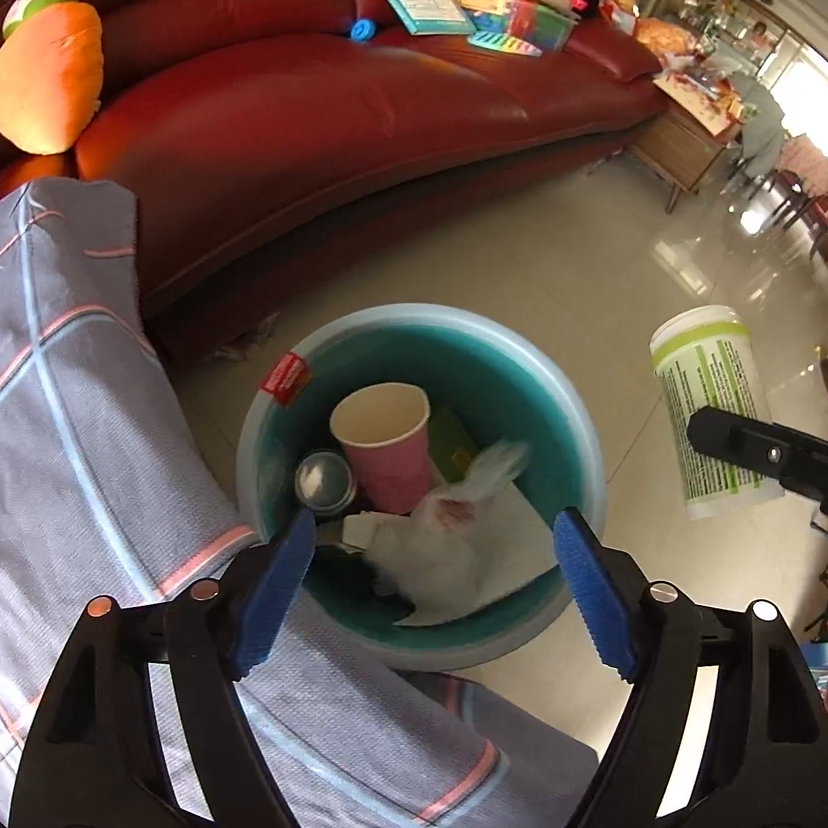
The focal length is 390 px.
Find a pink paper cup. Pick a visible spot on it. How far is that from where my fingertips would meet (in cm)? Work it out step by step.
Where the fingertips would meet: pixel (430, 515), depth ≈ 13.1 cm
Pink paper cup: pixel (389, 446), depth ≈ 25.2 cm
Forward = object depth − fingertip depth = 25.2 − 13.1 = 12.1 cm
Right of the fingertips ≈ -2.7 cm
Down from the fingertips ≈ -1.4 cm
Distance = √(forward² + right² + down²) = √(12.1² + (-2.7)² + (-1.4)²) = 12.5 cm
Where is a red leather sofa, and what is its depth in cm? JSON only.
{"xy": [316, 128], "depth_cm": 36.2}
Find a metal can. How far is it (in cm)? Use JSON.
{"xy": [323, 479], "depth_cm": 29.8}
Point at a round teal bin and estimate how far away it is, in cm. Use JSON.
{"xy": [577, 408], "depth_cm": 25.8}
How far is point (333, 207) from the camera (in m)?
0.459
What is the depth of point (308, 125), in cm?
35.7
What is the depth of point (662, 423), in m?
0.833
